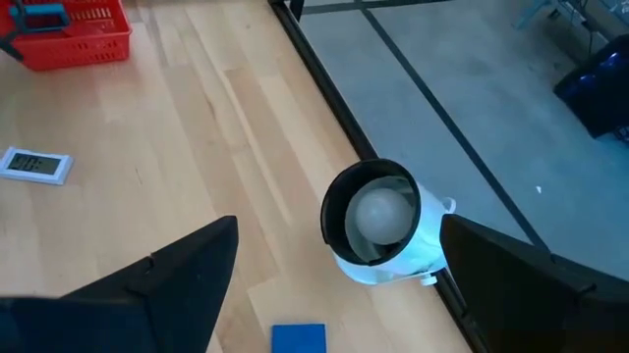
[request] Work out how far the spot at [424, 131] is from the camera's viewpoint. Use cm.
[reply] 181.7 centimetres.
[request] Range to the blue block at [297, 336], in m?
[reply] 0.366 metres.
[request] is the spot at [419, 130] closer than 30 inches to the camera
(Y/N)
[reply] N.
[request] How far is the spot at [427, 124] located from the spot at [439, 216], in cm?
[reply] 165.0 centimetres.
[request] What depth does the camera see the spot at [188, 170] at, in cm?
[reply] 43.9 centimetres.
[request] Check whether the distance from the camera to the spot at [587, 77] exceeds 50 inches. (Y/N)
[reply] Y.
